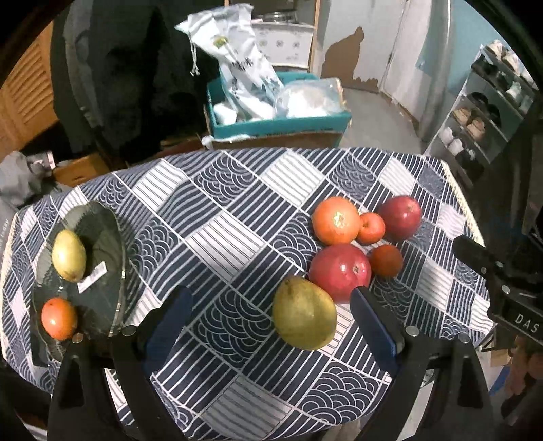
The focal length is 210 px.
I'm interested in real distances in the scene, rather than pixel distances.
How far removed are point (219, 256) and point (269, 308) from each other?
85mm

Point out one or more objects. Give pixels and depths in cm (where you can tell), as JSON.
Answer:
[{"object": "teal box", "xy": [282, 126], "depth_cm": 42.7}, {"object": "glass plate", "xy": [112, 237]}, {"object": "small orange fruit", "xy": [58, 318]}, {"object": "large red apple", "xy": [339, 271], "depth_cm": 19.8}, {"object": "patterned tablecloth", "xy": [238, 210], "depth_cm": 28.0}, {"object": "yellow-green mango", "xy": [69, 255]}]

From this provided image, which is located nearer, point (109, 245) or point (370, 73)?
point (109, 245)

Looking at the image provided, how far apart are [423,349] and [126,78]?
60.8cm

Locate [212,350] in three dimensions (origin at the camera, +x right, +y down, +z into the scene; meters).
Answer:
(-0.061, 0.129, 0.187)

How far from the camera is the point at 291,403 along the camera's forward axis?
0.16 m

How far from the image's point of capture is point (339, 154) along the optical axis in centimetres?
32.4

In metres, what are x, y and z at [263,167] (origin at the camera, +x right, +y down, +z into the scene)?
(-0.010, -0.093, 0.306)

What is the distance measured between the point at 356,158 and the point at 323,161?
68 millimetres

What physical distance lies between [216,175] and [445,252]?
0.42 metres

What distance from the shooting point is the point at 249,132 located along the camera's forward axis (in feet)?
1.39

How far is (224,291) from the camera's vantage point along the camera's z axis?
0.23m

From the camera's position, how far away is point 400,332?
2.54 inches

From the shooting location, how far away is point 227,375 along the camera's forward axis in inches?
6.87

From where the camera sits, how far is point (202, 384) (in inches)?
6.45

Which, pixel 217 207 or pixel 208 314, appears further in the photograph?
pixel 217 207

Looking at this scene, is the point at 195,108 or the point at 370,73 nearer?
the point at 195,108

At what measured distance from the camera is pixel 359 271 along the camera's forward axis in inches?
7.90
